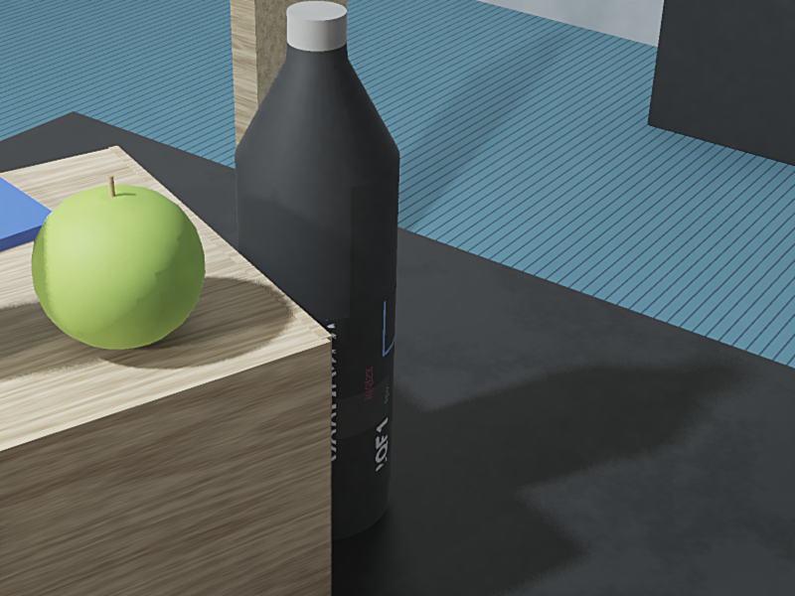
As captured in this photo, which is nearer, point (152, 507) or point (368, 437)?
point (152, 507)

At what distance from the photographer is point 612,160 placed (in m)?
3.234

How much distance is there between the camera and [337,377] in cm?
72.3

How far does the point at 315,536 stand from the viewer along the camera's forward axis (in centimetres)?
68.8

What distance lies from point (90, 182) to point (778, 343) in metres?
1.993

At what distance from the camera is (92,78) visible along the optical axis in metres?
3.600

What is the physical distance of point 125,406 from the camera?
1.907ft

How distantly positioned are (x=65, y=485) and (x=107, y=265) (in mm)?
99

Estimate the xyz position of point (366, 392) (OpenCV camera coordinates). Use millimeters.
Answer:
(-18, 53, 738)

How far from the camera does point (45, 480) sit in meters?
0.572

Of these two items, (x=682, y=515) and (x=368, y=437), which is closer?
(x=368, y=437)

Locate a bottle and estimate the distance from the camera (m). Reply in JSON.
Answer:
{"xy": [330, 239], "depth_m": 0.677}

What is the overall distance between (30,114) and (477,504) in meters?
2.817

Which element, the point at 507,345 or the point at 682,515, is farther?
the point at 507,345

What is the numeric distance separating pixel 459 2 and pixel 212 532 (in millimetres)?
3767

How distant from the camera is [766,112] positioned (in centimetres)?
321.4

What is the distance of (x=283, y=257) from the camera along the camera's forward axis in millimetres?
685

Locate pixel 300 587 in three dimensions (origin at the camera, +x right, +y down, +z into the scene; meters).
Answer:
(-0.052, 0.154, 0.699)
